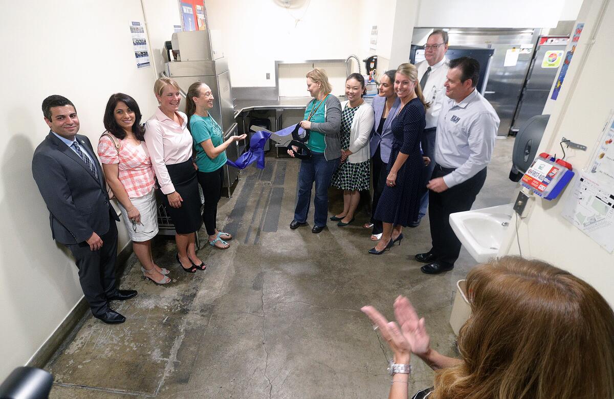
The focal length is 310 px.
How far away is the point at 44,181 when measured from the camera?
1.62 metres

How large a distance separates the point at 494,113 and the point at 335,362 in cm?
187

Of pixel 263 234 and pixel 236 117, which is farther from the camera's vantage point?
pixel 236 117

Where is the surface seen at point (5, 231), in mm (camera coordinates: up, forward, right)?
(-166, 1613, -1561)

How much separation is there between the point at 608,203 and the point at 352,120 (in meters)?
1.94

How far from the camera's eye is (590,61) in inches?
48.6

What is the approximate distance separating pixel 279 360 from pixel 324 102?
6.55 feet

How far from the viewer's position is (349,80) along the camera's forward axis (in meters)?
2.67

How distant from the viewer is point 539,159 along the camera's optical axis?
4.74 feet

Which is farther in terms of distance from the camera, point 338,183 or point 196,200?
point 338,183

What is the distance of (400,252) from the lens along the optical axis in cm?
293

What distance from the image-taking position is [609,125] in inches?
44.6

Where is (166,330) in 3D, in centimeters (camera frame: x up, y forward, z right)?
(-89, 212, -96)

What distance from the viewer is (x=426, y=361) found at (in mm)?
1057

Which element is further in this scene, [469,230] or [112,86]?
[112,86]

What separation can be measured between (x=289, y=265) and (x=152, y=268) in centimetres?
112

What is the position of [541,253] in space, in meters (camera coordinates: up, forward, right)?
(-0.26, 1.51, 1.13)

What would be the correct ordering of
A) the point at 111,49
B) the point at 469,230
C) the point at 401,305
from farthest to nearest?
the point at 111,49 → the point at 469,230 → the point at 401,305

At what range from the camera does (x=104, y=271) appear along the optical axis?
221 centimetres

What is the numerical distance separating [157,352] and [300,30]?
476 cm

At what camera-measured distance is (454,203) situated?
7.65 feet

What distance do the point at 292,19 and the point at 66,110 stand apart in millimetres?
4086

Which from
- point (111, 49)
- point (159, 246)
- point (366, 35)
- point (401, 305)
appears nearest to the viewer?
point (401, 305)
